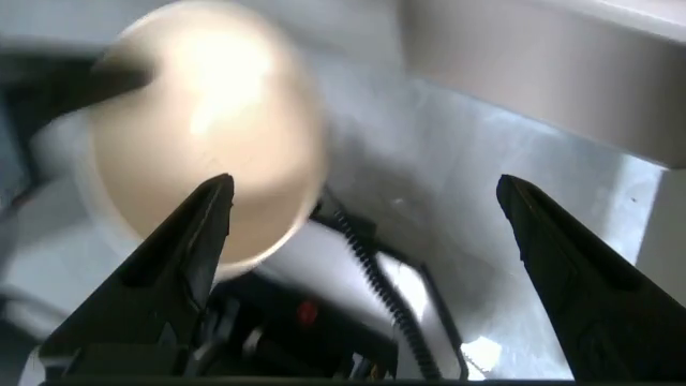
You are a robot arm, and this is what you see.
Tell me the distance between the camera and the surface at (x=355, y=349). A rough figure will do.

About 48 centimeters from the camera.

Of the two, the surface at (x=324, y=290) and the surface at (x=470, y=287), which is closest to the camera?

The surface at (x=324, y=290), by the look of it.

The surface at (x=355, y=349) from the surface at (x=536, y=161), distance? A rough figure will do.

They're about 44 centimeters apart.

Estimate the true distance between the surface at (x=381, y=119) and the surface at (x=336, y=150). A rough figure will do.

~11 centimeters

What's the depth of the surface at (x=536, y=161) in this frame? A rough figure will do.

About 61 centimeters.

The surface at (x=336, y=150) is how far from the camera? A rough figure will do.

I'd estimate 71 centimeters.

